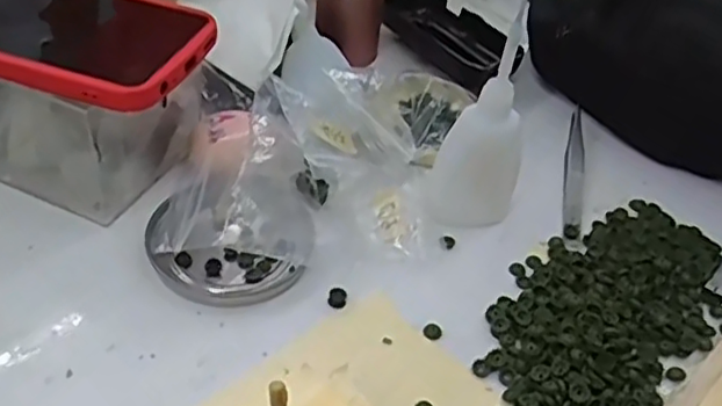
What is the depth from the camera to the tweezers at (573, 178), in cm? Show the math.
Opposite edges: (576, 106), (573, 250)
True span across the line of sight ≈ 8.5 cm
Apparent span = √((576 - 573)² + (250 - 106)²) = 144 px
Focal length ≈ 730 px
Distance from the camera = focal length × true span / apparent span = 730 × 8.5 / 144 = 43.1 cm
